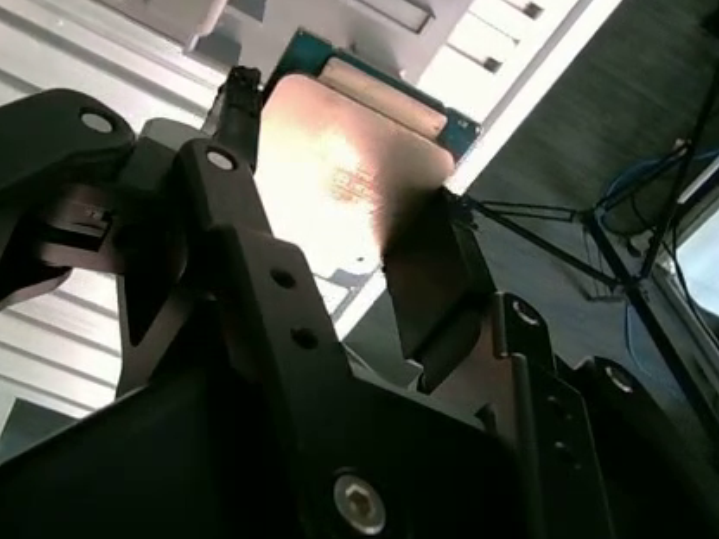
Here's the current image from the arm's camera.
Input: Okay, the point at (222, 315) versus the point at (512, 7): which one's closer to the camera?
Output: the point at (222, 315)
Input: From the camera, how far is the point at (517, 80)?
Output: 443 mm
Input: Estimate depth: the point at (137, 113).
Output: 434 mm
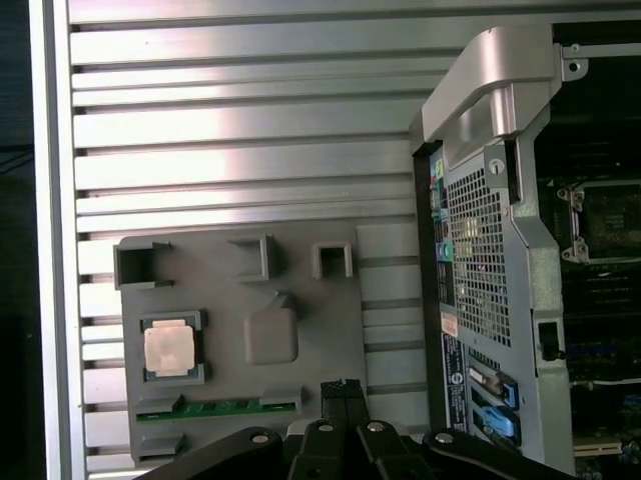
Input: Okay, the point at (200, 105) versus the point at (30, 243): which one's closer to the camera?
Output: the point at (200, 105)
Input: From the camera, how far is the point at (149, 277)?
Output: 364 mm
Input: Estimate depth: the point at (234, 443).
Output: 101 mm
